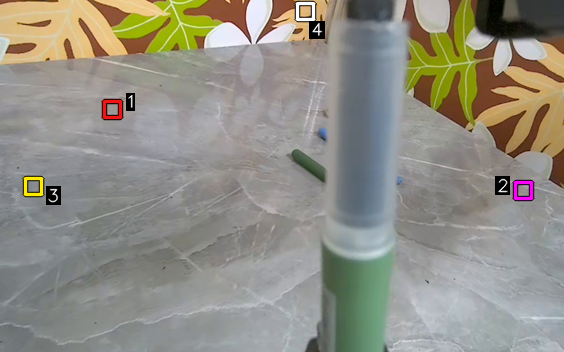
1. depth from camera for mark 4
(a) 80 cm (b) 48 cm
a
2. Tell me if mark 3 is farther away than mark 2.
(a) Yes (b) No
b
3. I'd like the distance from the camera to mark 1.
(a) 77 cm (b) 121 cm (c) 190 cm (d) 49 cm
d
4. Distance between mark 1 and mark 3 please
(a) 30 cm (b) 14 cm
b
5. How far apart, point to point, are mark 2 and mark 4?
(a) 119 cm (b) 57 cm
b
